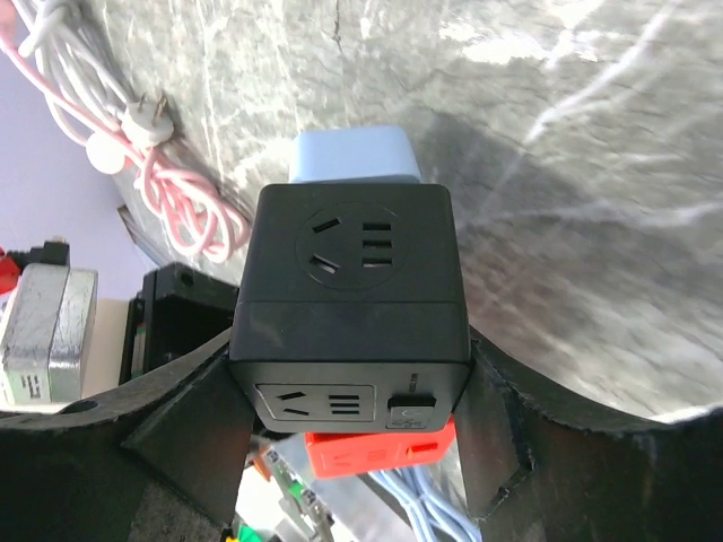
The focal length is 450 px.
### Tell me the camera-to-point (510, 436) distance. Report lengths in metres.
It's about 0.074 m away.

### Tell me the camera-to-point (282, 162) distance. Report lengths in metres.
It's about 0.265 m away.

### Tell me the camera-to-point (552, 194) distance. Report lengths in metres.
It's about 0.149 m away.

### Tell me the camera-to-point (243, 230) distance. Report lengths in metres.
It's about 0.361 m away.

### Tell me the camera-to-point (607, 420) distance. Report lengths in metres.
It's about 0.063 m away.

